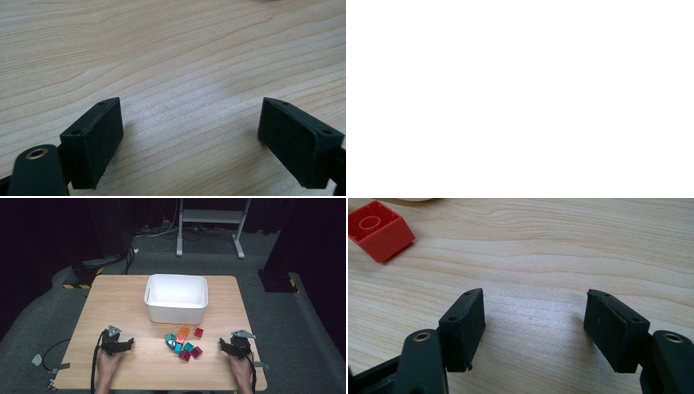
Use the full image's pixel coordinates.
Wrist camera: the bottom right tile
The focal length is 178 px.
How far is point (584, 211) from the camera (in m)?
0.158
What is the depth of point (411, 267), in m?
0.126
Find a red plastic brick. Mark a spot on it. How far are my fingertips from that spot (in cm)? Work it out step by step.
Where the fingertips would meet: pixel (534, 306), depth ~ 11.2 cm
Red plastic brick: pixel (379, 231), depth ~ 11.0 cm
Ahead = object depth - fingertip depth = 11.0 - 11.2 = -0.2 cm
Right of the fingertips ~ -9.7 cm
Down from the fingertips ~ -4.7 cm
Straight-line distance = sqrt(ahead**2 + right**2 + down**2) = sqrt((-0.2)**2 + (-9.7)**2 + (-4.7)**2) = 10.8 cm
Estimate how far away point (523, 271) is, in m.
0.125
